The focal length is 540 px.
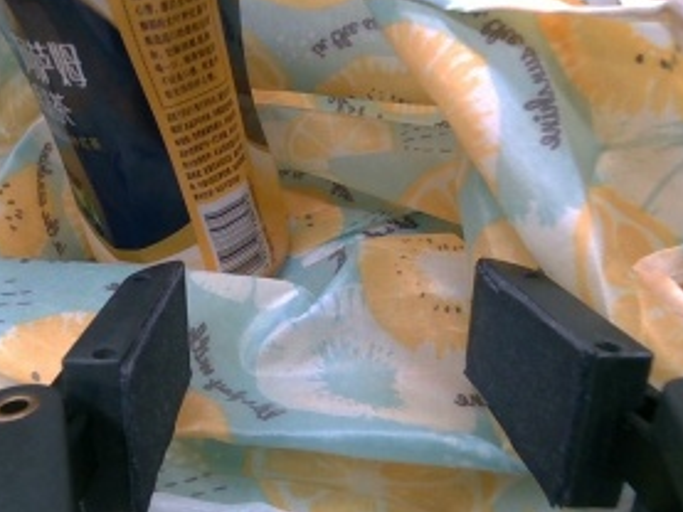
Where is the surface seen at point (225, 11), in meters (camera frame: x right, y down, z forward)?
(-0.026, -0.055, 0.118)

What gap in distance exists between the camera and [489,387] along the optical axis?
9.1 centimetres

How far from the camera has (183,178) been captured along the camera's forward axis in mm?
128

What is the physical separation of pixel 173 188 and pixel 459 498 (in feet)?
0.315

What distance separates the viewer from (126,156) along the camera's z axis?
0.121 meters

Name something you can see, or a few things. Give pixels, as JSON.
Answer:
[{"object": "fabric", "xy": [526, 114]}]

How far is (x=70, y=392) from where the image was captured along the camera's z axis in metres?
0.063

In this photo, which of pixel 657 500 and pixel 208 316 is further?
pixel 208 316

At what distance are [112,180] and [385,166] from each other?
8.2cm

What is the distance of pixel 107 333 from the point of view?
0.226 ft

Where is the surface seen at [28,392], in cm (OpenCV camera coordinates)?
(-3.7, 1.6, 6.0)

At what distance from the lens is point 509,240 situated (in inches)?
3.78

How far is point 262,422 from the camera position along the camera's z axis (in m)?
0.108

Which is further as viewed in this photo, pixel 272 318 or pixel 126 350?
pixel 272 318

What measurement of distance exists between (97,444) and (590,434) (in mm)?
62

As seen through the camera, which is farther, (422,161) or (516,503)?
(422,161)

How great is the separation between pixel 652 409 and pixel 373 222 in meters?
0.116

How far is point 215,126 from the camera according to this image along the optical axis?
126 millimetres
